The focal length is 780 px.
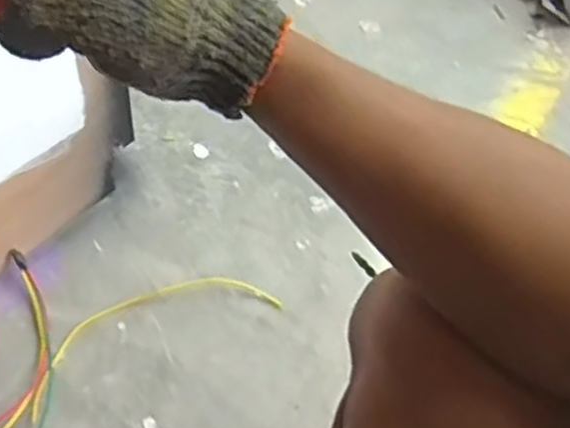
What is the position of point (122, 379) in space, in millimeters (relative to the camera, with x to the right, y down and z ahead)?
(-163, 163, 776)

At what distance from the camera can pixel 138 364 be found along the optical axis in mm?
789

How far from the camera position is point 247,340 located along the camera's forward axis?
0.83 metres

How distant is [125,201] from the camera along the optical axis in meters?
0.91

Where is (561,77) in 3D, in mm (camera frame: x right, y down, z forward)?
(392, -199, 1157)

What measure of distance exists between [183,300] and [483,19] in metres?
0.69

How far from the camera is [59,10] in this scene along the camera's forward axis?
291mm

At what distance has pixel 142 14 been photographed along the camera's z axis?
11.70 inches

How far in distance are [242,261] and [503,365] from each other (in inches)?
21.10

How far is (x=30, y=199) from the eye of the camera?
30.97 inches

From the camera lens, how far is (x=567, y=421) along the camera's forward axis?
37.7 centimetres

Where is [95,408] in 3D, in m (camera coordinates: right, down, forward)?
(-0.185, 0.187, 0.753)

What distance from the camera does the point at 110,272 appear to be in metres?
0.85

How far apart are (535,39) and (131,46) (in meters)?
1.02

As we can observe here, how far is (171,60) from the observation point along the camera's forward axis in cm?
31.2

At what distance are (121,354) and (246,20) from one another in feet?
1.76
